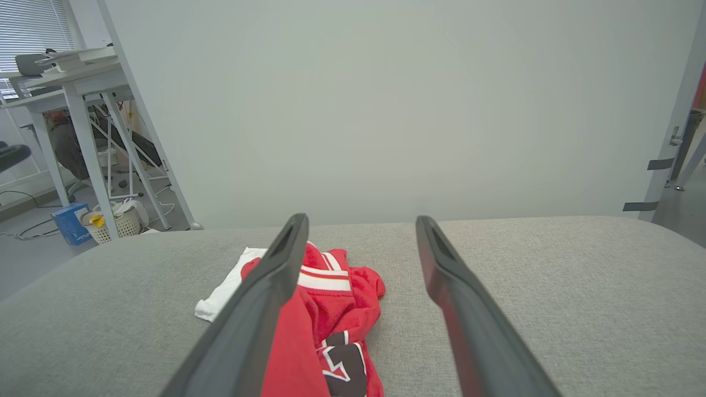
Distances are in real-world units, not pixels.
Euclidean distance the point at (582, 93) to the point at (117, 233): 59.1 inches
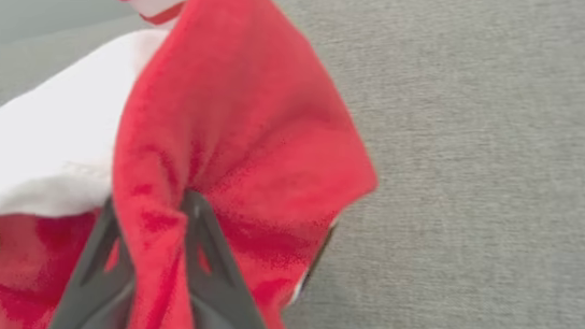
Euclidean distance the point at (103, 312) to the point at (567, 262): 7.1 inches
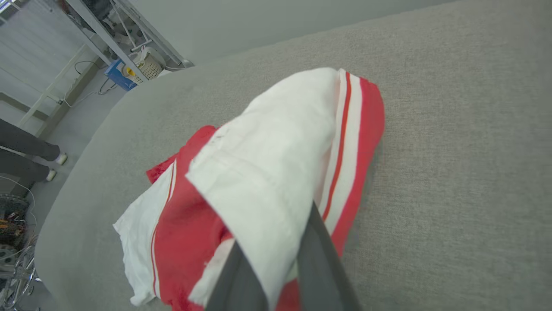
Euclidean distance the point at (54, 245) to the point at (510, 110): 24.9 inches
